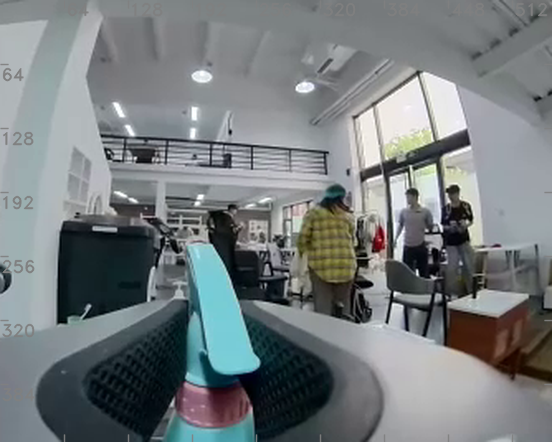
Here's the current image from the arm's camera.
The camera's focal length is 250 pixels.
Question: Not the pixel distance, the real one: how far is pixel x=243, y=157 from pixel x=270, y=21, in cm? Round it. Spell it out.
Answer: six hundred seven centimetres

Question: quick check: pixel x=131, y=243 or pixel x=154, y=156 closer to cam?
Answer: pixel x=131, y=243

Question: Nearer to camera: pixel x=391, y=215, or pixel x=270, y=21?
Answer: pixel x=270, y=21

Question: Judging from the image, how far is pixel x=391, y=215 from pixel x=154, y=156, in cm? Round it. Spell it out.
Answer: six hundred fifty-nine centimetres

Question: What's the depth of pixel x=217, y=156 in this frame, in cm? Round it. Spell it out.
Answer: seven hundred thirteen centimetres

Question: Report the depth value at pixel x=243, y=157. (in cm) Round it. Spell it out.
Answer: seven hundred twenty-eight centimetres

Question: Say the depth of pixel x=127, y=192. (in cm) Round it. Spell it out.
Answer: six hundred eighty-one centimetres

